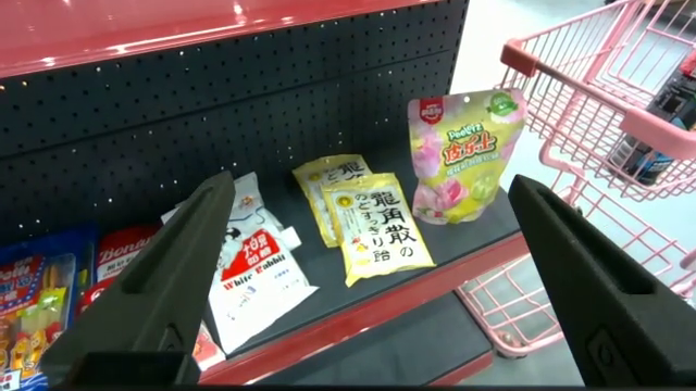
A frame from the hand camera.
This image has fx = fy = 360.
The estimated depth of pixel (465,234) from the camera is fifty-six centimetres.
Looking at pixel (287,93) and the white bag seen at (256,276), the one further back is pixel (287,93).
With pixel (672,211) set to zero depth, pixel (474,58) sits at one hundred two centimetres.
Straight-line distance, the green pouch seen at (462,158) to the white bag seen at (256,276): thirty-three centimetres.
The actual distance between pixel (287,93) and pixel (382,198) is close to twenty-two centimetres.
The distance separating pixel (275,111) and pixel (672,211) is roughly one hundred fifty-nine centimetres.
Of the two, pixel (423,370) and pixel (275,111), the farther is pixel (423,370).
